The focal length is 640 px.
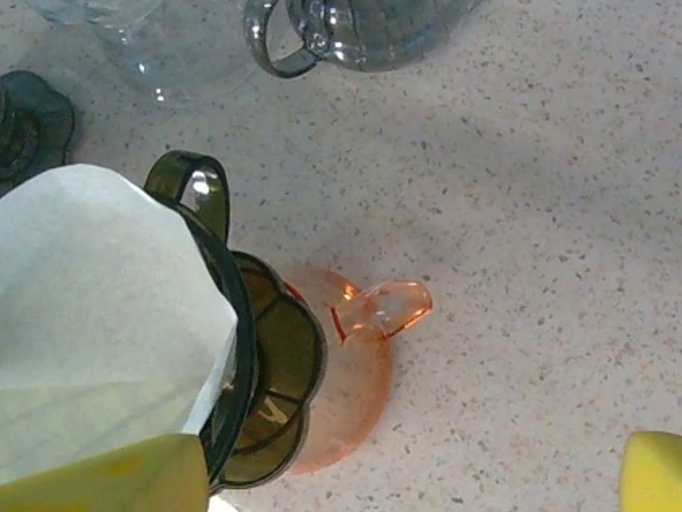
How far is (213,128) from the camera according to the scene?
38.5 cm

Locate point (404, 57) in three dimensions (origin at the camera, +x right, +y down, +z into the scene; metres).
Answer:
(0.035, -0.108, 0.340)

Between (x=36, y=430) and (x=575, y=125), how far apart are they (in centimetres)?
28.0

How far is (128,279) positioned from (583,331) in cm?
22.3

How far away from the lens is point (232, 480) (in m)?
0.236

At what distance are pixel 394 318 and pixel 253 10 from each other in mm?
168

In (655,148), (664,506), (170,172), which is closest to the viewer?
(664,506)

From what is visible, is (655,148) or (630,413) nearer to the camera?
(630,413)

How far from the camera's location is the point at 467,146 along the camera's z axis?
342 millimetres

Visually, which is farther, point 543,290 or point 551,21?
point 551,21

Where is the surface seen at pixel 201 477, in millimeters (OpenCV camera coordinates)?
(-20, 32, 96)

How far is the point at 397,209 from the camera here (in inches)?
13.59

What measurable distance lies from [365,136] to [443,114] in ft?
0.150

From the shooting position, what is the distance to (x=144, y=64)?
40.7 cm

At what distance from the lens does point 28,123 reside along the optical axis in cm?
40.2

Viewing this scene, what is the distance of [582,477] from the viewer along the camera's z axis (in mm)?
295

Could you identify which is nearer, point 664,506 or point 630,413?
point 664,506

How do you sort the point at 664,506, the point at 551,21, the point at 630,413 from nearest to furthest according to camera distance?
1. the point at 664,506
2. the point at 630,413
3. the point at 551,21

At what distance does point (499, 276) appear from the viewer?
1.063ft

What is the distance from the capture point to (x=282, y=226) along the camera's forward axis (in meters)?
0.361

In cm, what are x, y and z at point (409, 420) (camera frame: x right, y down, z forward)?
(3.5, 8.3, 32.2)

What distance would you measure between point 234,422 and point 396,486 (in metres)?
0.171
